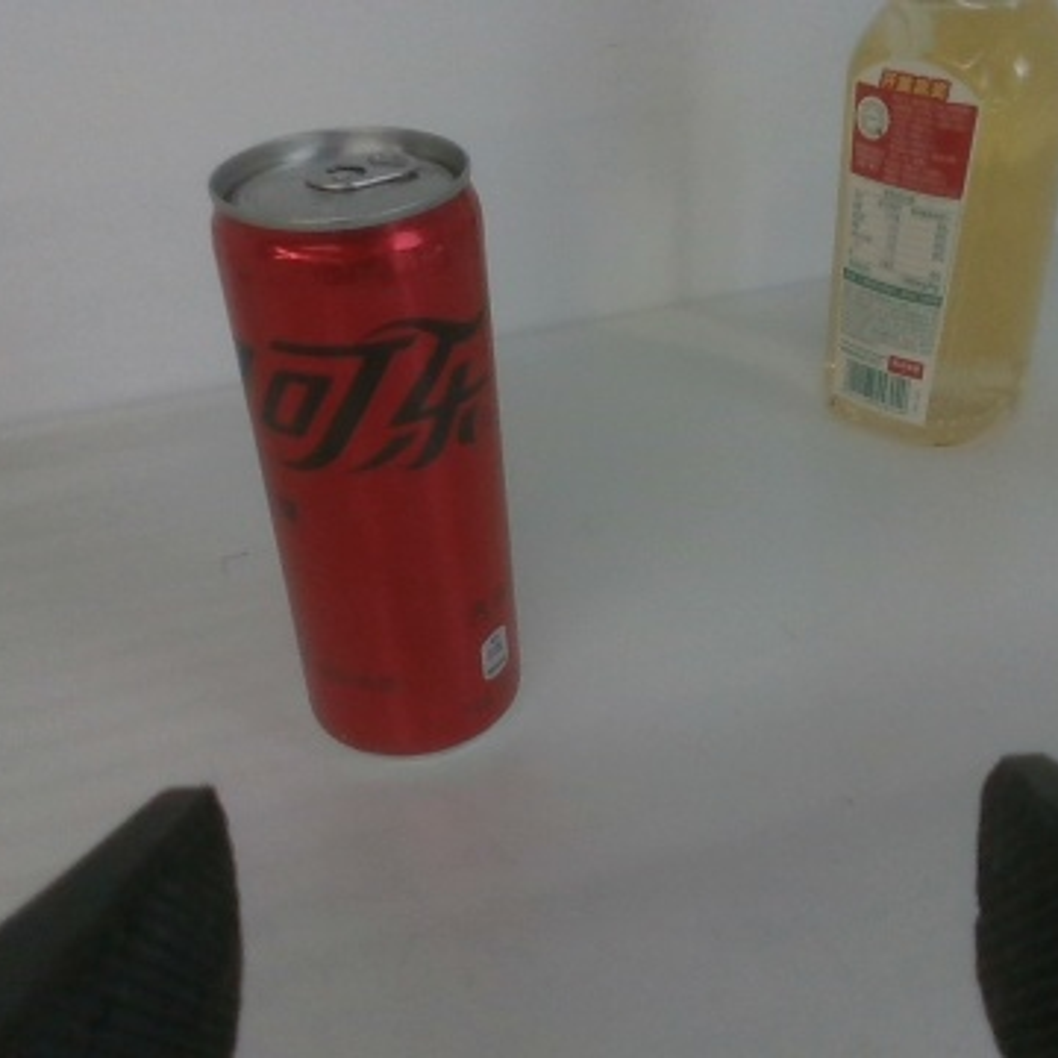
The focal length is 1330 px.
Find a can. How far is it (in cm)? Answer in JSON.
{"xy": [374, 442], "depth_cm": 27.8}
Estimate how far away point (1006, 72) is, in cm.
38.4
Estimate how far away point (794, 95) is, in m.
0.527
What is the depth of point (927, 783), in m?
0.330
